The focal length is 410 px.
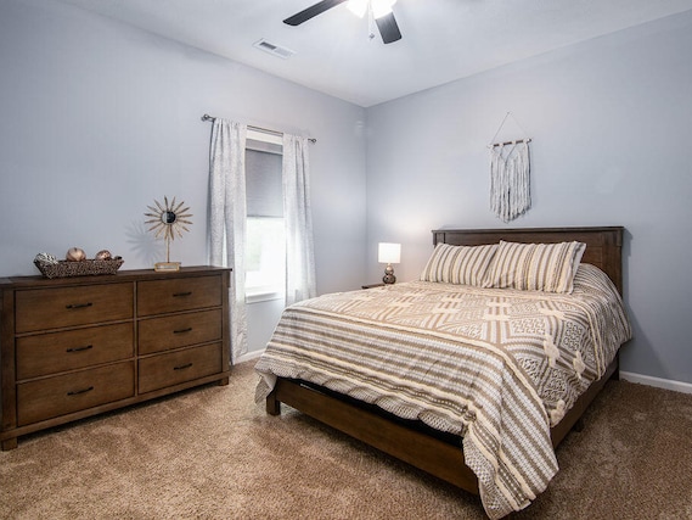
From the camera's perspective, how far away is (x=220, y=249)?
3335 mm

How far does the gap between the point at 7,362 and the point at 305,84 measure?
320cm

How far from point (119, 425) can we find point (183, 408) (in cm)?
36

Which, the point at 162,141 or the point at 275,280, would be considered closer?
the point at 162,141

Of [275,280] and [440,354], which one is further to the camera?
[275,280]

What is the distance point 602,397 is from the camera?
2661mm

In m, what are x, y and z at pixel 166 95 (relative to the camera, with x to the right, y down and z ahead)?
(-1.35, -1.23, 3.09)

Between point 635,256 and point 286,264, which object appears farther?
point 286,264

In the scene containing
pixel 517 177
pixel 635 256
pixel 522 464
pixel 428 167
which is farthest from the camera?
pixel 428 167

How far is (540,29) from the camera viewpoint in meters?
2.89

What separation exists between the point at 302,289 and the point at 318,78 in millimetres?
2000

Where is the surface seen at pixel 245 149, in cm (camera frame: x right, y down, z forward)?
(-88, -96, 356)

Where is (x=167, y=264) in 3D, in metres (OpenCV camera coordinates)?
(-1.23, 0.03, 2.84)

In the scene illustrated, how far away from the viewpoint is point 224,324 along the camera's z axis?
3.01m

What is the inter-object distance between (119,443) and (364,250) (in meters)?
3.12

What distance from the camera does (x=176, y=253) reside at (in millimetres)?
3174

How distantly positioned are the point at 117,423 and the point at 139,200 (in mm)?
1499

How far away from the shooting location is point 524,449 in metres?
1.43

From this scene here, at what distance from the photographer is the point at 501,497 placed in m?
1.38

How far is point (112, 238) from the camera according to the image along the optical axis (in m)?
2.85

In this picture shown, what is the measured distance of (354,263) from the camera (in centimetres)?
463

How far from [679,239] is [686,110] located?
0.87m

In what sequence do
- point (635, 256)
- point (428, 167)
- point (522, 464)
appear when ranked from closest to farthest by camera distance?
1. point (522, 464)
2. point (635, 256)
3. point (428, 167)
